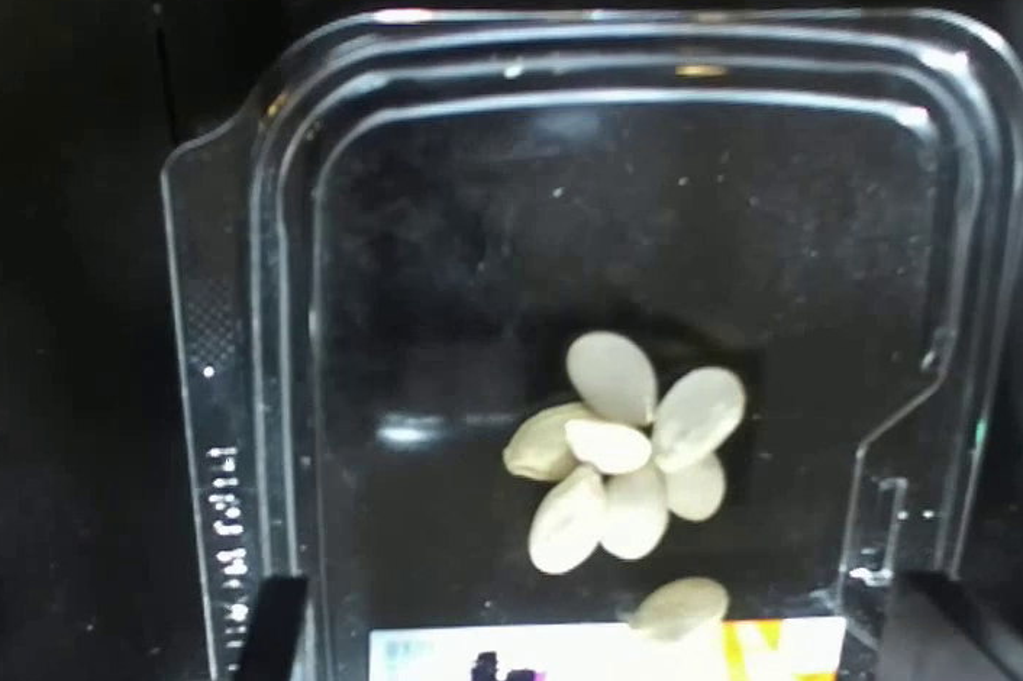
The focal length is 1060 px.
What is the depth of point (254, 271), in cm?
17.4
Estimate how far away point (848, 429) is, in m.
0.192
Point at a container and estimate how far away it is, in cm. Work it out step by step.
Position in the image: (728, 184)
Edge pixels: (175, 303), (980, 449)
Apparent size = sqrt((980 - 175)^2 + (449 - 303)^2) = 818 px
Physical size: about 14.6 cm
Depth = focal length * physical size / apparent size = 1060 * 14.6 / 818 = 18.9 cm
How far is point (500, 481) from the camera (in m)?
0.191
